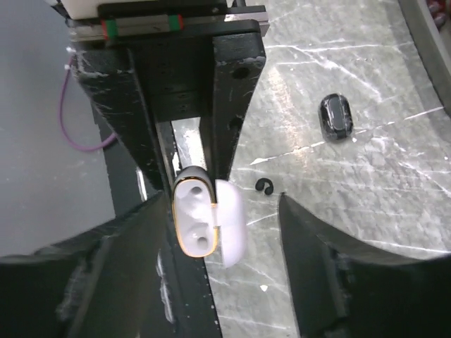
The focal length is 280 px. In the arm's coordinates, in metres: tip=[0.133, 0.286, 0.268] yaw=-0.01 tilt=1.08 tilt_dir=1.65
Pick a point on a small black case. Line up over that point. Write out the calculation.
Small black case: at (335, 116)
Where the gripper would land: (221, 202)
Gap right in the image ≈ 0.113 m
Gap up in the image ≈ 0.133 m
Image right, in the arm's axes = (cos(yaw), sin(yaw)) = (cos(-0.01), sin(-0.01)) = (1.000, -0.010)
Image up, in the arm's axes = (-sin(yaw), cos(yaw)) = (0.010, 1.000)
Move = gap right × image right + gap up × image up = 0.113 × (1.000, -0.010) + 0.133 × (0.010, 1.000) = (0.114, 0.132) m
New position = tip + move = (0.133, 0.286) + (0.114, 0.132) = (0.247, 0.418) m
Length of the move = √(0.114² + 0.132²) = 0.174 m
Lined up to begin with (within 0.02 m)? 0.174 ≥ 0.02, so no
